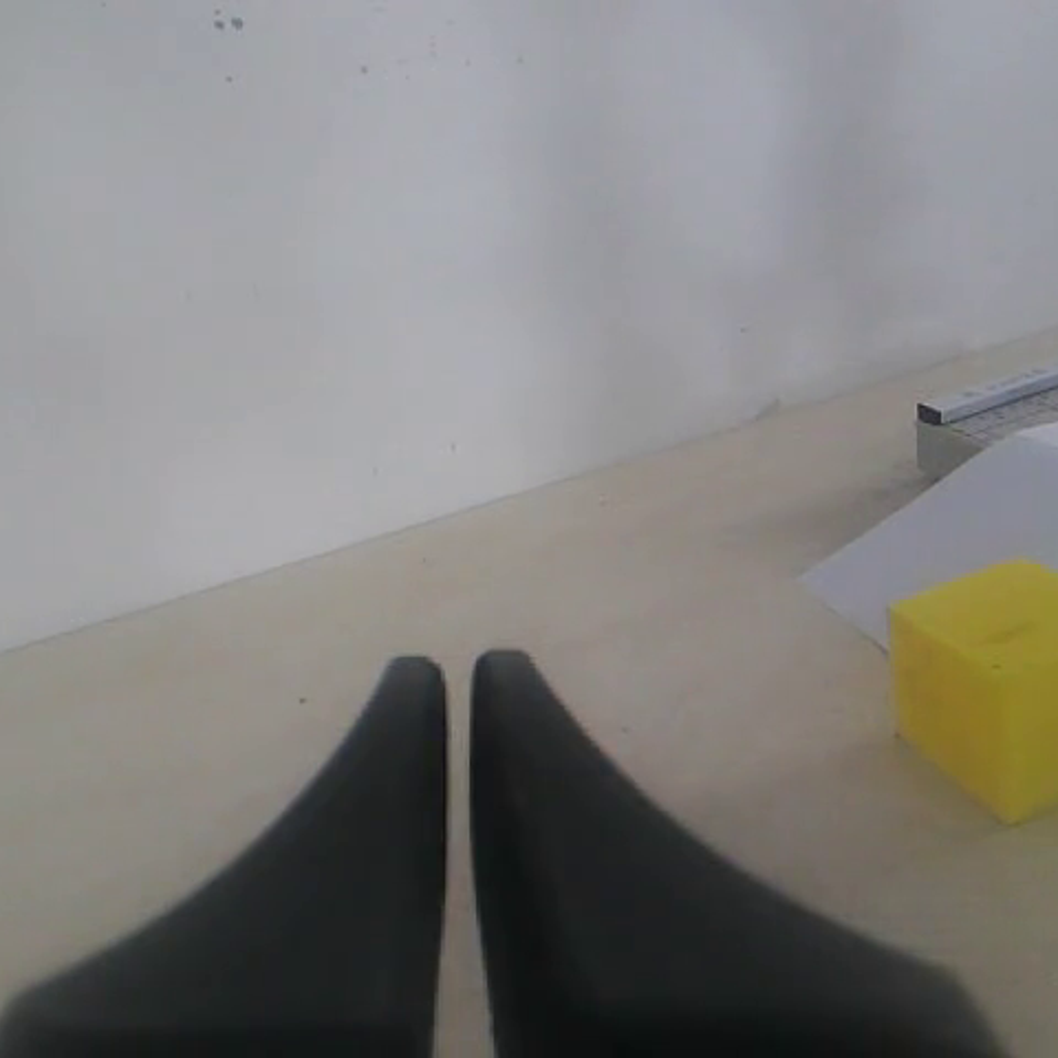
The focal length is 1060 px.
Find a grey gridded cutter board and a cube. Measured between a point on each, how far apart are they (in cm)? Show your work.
Grey gridded cutter board: pixel (951, 441), depth ≈ 57.3 cm
Cube: pixel (1023, 673), depth ≈ 34.9 cm
Gap across the image ≈ 11.8 cm
Depth gap = 57.3 − 34.9 = 22.4 cm
Total distance = √(gap across the image² + depth gap²) = √(11.8² + 22.4²) = 25.3 cm
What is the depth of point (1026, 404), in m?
0.589
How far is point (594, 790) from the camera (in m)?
0.084
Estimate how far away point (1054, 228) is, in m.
0.747
